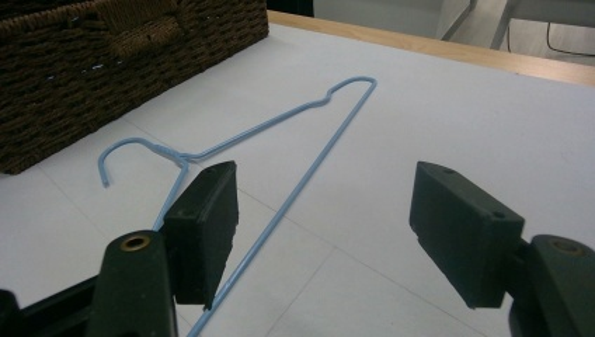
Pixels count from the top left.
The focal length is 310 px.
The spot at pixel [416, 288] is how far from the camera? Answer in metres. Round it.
0.18 m
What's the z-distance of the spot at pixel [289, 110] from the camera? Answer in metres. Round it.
0.32 m
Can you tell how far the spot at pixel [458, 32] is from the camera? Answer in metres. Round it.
1.90 m
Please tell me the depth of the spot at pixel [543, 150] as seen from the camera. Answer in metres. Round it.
0.25 m
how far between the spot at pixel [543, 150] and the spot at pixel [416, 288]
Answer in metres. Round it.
0.18 m
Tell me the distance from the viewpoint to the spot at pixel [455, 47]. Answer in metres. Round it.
0.44 m
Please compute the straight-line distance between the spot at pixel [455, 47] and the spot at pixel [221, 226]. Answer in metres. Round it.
0.48 m
